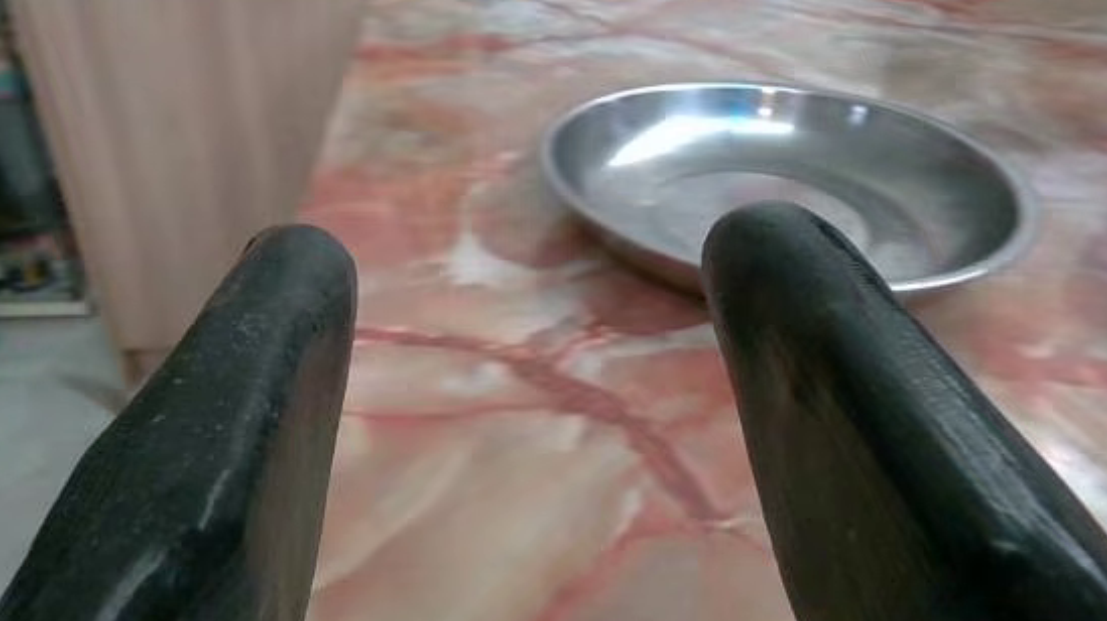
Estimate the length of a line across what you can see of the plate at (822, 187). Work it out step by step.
True span ≈ 18.8 cm
Edge pixels: (551, 190), (1027, 186)
Span in the image = √((1027 - 551)² + (190 - 186)²) = 476 px
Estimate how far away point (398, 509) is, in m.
0.218
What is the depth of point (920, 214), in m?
0.346
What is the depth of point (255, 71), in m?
1.101
